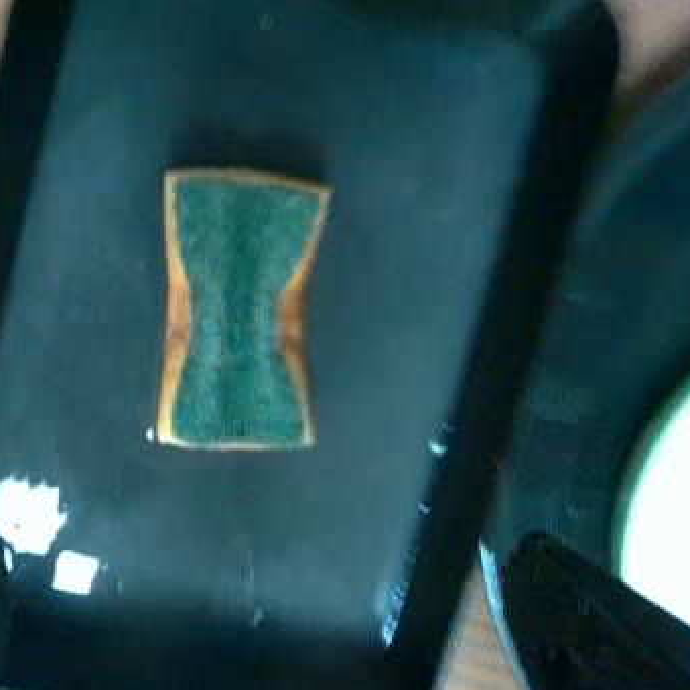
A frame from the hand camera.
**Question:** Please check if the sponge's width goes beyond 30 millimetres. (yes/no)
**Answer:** Yes.

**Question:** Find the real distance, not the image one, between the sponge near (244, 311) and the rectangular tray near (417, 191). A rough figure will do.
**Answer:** 82 millimetres.

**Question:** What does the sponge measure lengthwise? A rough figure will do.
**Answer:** 93 millimetres.

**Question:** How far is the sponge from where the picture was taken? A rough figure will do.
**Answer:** 220 millimetres.

